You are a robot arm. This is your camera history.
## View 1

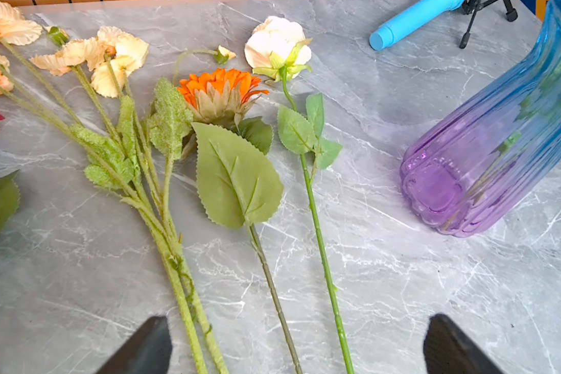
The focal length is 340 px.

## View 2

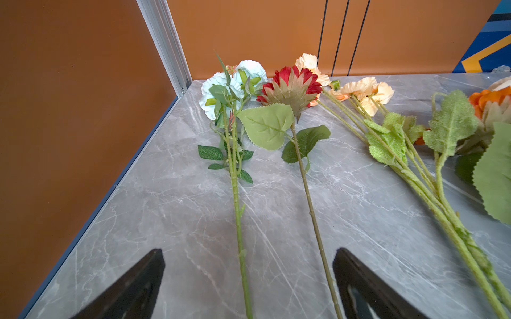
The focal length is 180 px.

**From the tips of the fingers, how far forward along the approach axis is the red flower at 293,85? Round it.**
0.21 m

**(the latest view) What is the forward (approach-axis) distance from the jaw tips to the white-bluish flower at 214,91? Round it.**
0.24 m

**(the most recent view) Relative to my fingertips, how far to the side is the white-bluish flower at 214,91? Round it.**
left 0.06 m

